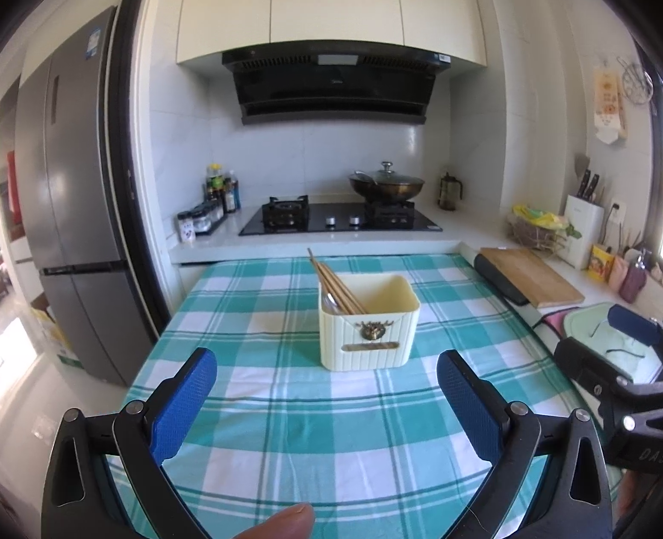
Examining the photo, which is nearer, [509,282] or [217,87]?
[509,282]

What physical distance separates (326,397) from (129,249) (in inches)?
31.91

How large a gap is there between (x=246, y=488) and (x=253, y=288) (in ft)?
1.705

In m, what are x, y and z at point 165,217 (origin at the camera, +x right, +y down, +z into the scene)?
(-0.580, -0.187, 0.779)

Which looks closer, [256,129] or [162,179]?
[162,179]

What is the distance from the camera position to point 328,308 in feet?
1.518

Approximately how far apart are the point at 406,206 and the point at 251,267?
2.161 feet

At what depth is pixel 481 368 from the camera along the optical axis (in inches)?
16.50

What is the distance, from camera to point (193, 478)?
0.237m

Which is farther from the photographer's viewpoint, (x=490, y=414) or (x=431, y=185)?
(x=431, y=185)

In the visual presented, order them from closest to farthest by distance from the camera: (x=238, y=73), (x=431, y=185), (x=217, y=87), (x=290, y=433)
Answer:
(x=290, y=433)
(x=238, y=73)
(x=217, y=87)
(x=431, y=185)

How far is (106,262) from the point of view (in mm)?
741

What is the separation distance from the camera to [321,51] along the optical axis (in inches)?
28.88

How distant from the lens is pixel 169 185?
79.6 centimetres

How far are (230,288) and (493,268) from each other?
74.8 centimetres

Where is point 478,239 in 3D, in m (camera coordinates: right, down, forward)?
(0.539, -0.113, 0.860)

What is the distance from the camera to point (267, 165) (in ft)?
4.091

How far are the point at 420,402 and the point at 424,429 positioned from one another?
5.3cm

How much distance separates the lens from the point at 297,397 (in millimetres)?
389

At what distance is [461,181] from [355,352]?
3.737 ft

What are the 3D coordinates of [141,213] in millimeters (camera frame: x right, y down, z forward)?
(-605, -185, 672)

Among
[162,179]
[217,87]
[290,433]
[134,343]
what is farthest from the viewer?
[217,87]

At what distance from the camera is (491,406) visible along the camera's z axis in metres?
0.068
